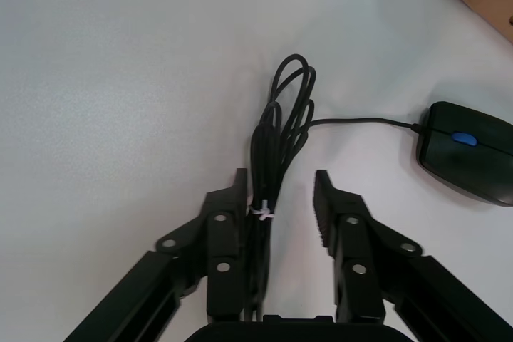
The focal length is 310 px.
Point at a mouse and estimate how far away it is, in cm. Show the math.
Pixel: (479, 152)
Endpoints: (464, 189), (494, 117)
Size in pixels = √((494 − 464)² + (189 − 117)²) = 78 px
Actual size ≈ 5.7 cm
Depth = focal length × actual size / size in pixels = 310 × 5.7 / 78 = 22.7 cm
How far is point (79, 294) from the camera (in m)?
0.162
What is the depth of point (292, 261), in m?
0.195
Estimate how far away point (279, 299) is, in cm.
19.1
